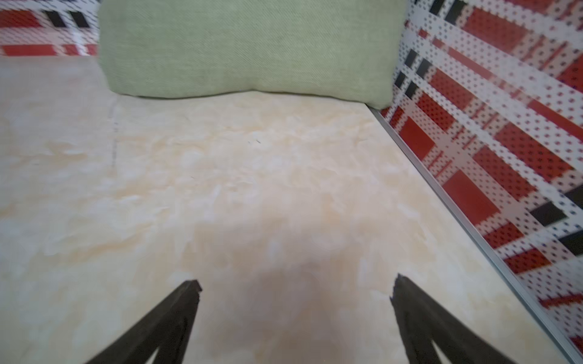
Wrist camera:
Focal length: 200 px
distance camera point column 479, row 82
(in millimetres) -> ~241 millimetres
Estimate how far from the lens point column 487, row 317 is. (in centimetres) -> ~17.7 centimetres
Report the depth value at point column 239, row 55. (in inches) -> ~10.4 inches
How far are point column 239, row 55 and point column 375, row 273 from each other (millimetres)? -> ~283 millimetres
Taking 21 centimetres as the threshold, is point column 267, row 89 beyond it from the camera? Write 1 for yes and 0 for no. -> 1
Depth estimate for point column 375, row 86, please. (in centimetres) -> ~32.5 centimetres
